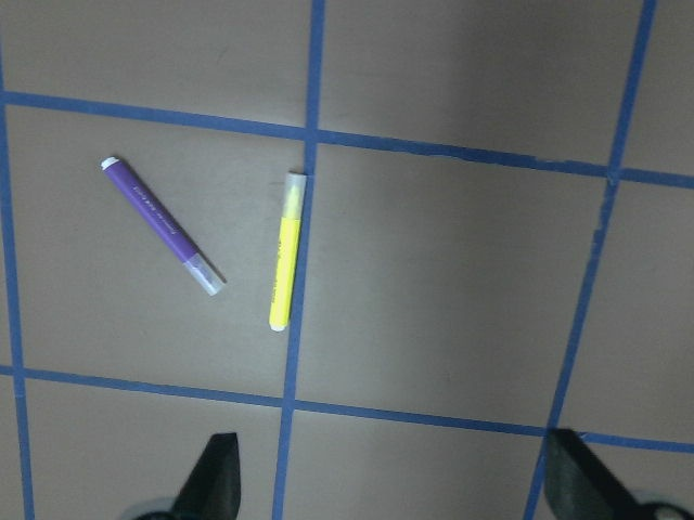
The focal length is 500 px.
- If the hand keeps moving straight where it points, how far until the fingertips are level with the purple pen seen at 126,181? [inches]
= 9.6
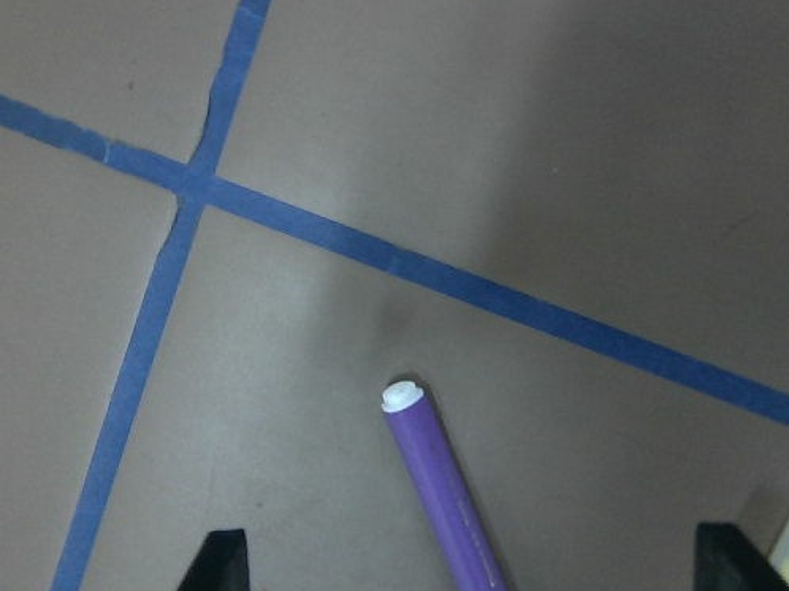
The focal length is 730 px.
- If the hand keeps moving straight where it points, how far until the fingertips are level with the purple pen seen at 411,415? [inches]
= 3.2
